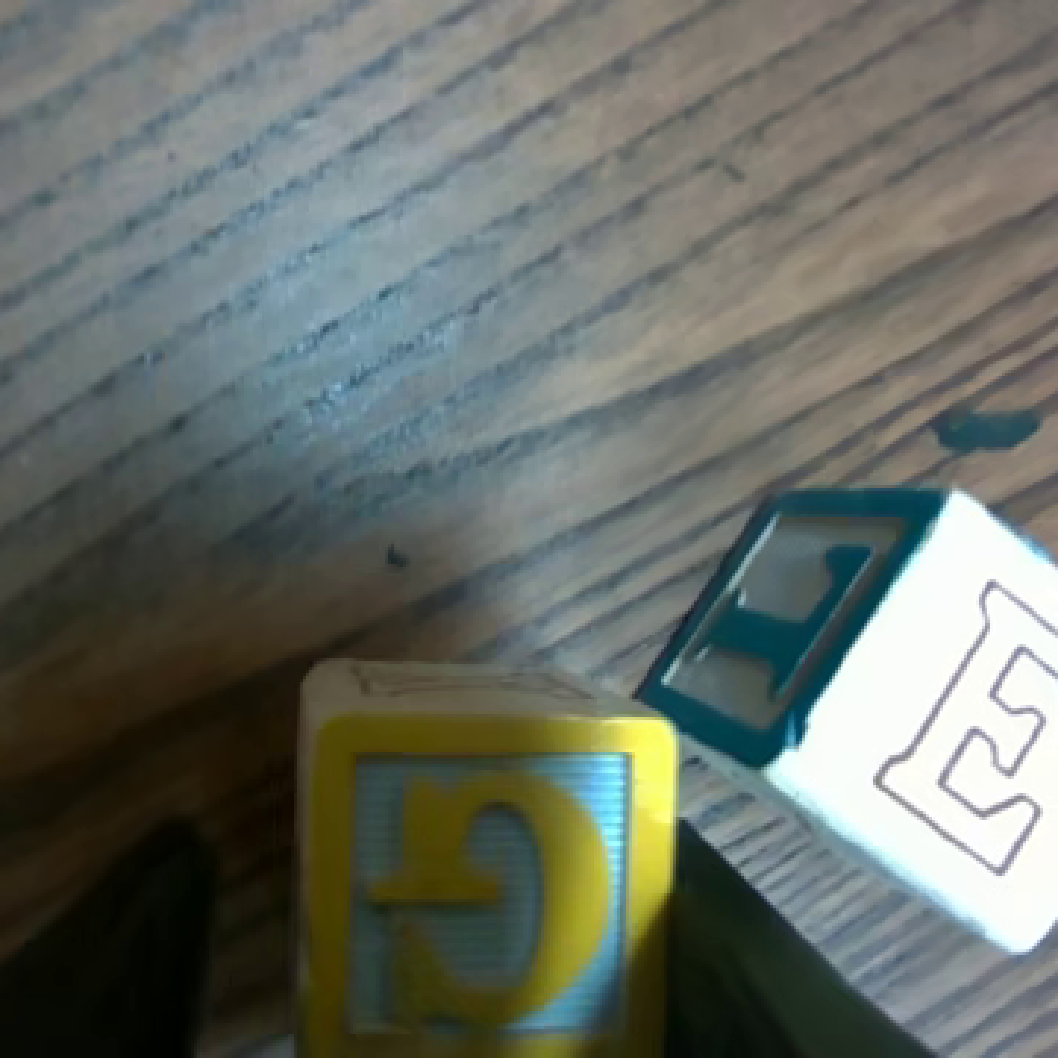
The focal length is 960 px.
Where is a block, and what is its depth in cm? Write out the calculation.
Location: (915, 689)
Opposite edges: (825, 836), (1024, 538)
Span in the image = sqrt((1024 - 825)**2 + (836 - 538)**2) = 358 px
Real span ~ 3.0 cm
Distance from the camera = focal length * real span / span in the image = 960 * 3.0 / 358 = 8.0 cm
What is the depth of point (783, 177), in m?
0.111
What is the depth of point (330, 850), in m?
0.073
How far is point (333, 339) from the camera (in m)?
0.104
